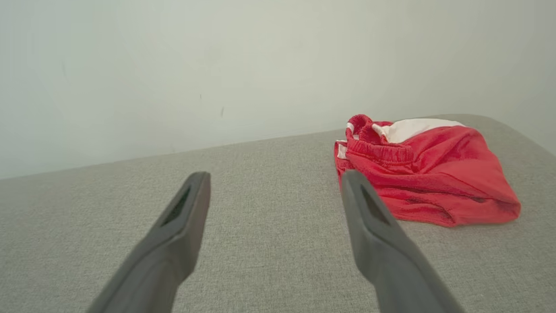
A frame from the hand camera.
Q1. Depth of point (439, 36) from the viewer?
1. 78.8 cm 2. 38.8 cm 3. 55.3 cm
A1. 3

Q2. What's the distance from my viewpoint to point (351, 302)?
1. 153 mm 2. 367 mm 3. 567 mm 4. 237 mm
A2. 4

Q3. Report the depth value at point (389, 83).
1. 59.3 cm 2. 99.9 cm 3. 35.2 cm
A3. 1

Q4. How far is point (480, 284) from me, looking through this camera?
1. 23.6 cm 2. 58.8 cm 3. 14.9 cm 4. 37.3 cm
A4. 1

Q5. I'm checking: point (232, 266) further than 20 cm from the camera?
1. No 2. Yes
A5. 2

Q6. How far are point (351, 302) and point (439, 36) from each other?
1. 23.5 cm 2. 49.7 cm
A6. 2

